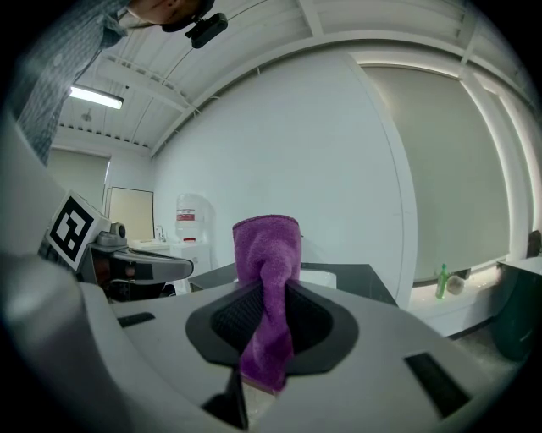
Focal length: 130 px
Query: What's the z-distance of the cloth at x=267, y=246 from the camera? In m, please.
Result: Close to 0.100 m.
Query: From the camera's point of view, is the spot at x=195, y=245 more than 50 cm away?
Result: yes
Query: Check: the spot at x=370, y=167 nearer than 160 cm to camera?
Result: yes
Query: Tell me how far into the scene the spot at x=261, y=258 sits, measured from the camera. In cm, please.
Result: I'd estimate 9.9 cm.
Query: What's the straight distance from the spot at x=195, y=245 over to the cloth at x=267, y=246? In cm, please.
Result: Straight line: 122.1 cm.
